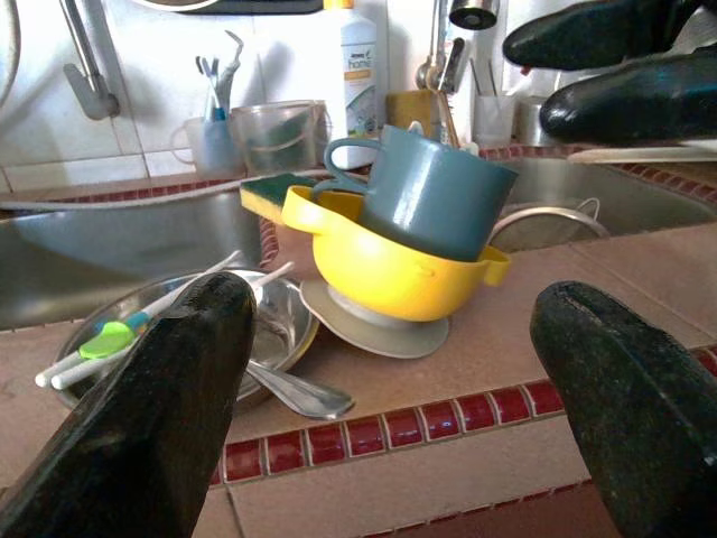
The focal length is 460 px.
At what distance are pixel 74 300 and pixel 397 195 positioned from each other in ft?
1.842

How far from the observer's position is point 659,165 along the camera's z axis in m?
0.572

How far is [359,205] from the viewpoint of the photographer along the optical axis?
27.5 centimetres

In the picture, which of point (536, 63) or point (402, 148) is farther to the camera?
point (402, 148)

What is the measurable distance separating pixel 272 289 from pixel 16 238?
1.550ft

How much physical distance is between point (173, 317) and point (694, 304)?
0.336 metres

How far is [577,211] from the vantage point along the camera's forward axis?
1.923 ft

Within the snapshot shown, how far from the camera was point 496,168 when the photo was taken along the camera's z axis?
233 millimetres

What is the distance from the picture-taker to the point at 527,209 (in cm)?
61.6

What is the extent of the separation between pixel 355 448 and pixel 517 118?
0.635 m

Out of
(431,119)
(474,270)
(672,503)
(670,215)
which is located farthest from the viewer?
(431,119)

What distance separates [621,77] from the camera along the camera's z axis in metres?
0.129

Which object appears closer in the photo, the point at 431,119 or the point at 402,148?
the point at 402,148

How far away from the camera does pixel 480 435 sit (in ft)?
0.750

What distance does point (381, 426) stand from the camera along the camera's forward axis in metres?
0.226

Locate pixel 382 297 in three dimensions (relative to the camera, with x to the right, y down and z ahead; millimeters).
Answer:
(11, 17, 241)

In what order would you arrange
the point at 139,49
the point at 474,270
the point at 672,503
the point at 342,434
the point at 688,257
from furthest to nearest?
the point at 139,49
the point at 688,257
the point at 474,270
the point at 342,434
the point at 672,503

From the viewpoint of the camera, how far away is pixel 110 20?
1.870 ft

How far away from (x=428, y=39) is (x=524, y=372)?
0.573 m

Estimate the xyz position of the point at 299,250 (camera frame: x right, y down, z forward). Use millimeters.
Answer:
(-55, -14, 402)

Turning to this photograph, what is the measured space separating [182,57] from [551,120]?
1.993ft

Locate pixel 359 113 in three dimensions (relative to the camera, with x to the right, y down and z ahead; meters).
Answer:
(-0.004, -0.203, 0.603)

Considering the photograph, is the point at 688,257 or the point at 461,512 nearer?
the point at 461,512
